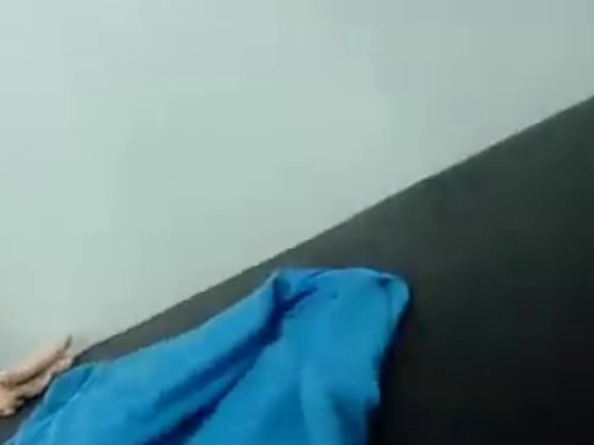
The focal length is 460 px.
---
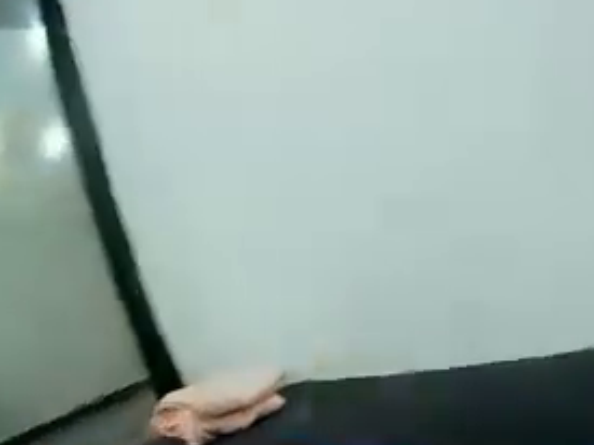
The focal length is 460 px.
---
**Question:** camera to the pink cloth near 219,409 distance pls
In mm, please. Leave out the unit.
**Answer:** 561

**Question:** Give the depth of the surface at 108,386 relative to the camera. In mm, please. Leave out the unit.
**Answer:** 857

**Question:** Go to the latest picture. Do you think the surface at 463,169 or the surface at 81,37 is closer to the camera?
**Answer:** surface at 463,169

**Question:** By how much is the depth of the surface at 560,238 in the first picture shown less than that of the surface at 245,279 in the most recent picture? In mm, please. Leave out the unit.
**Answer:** 553

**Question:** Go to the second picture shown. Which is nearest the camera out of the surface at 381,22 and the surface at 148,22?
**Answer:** surface at 381,22

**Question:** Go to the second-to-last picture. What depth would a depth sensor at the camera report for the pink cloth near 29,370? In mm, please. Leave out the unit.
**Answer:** 608

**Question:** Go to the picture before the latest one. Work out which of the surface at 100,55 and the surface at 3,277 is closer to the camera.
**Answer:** surface at 100,55

